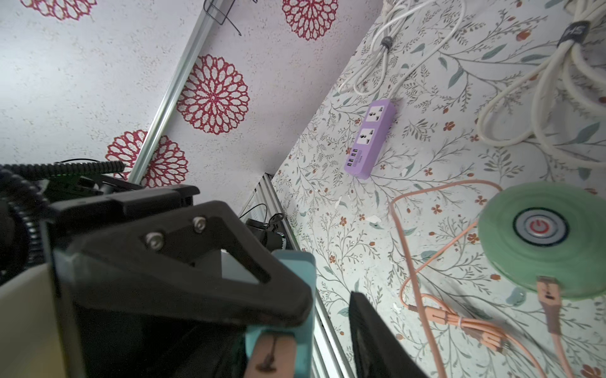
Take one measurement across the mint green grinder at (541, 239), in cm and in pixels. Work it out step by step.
Real size ≈ 7.1 cm
Edges: (541, 181), (541, 275)
Apparent size = 275 − 181 = 94 px
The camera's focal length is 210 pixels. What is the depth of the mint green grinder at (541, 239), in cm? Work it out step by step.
Distance from the camera = focal length × real size / apparent size = 210 × 7.1 / 94 = 15.9 cm
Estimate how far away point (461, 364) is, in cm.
25.5
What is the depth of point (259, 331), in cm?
7.4
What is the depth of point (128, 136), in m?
0.60
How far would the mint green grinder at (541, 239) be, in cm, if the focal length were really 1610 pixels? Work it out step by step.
Distance from the camera = focal length × real size / apparent size = 1610 × 7.1 / 94 = 121.6 cm
